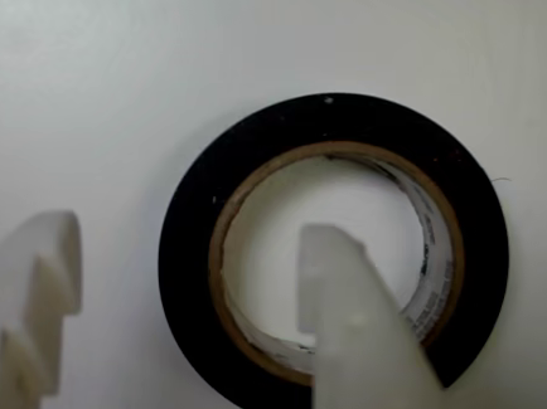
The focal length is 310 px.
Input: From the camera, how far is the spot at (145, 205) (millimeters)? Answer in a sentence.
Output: It's roughly 127 mm from the lens.
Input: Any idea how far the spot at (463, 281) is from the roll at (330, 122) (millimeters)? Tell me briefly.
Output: Best guess: 82 mm.
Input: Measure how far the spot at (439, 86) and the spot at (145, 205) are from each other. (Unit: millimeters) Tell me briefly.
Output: Roughly 131 mm.
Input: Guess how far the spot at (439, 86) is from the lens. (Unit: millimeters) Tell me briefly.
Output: Roughly 129 mm.
